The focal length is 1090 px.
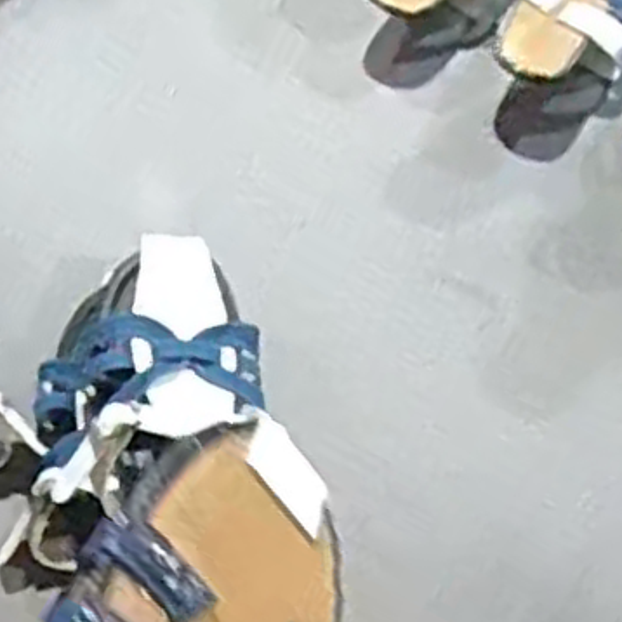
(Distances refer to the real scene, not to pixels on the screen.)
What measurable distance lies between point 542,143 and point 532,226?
0.068m

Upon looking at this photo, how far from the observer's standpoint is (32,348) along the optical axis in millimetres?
690

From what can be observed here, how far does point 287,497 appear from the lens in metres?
0.349

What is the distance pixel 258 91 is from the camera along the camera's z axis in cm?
81.1

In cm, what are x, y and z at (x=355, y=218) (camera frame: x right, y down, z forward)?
(3.2, -6.5, 78.1)

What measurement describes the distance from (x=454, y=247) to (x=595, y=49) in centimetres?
18.9

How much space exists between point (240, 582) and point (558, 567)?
0.397 metres

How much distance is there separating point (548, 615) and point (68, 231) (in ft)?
1.287

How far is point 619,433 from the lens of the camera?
70.8cm

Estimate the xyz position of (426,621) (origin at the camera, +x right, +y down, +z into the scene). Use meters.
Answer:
(0.070, 0.188, 0.642)

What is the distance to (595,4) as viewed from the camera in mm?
821

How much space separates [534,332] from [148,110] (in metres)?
0.308

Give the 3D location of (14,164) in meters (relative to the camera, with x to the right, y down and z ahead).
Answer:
(-0.196, -0.096, 0.742)

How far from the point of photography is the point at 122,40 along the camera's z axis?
2.617 ft

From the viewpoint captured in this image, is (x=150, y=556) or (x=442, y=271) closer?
(x=150, y=556)

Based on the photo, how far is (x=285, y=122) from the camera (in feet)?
2.639

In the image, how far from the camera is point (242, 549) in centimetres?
32.1

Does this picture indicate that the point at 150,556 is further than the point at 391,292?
No

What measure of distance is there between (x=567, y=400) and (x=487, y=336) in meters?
0.070

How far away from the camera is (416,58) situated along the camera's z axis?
85.9cm
